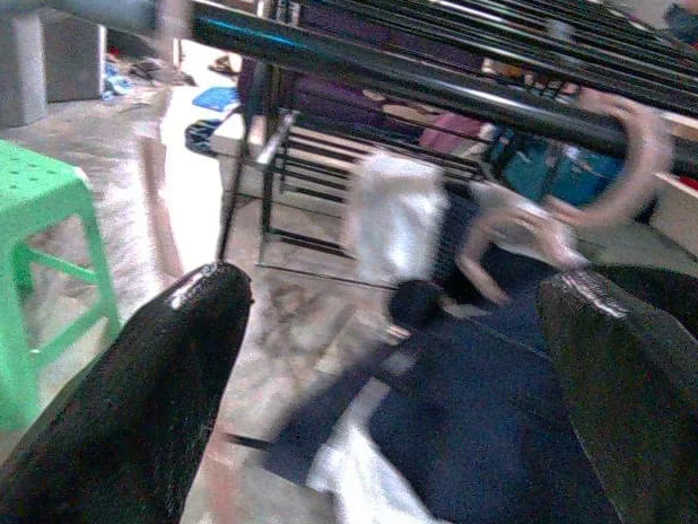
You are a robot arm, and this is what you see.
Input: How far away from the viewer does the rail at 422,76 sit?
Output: 0.190 metres
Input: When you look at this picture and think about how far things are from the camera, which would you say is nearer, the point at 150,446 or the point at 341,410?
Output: the point at 150,446
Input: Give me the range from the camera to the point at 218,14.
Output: 0.179 metres
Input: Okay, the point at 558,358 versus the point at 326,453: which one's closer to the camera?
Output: the point at 558,358
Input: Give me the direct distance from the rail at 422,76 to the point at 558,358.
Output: 0.138 metres
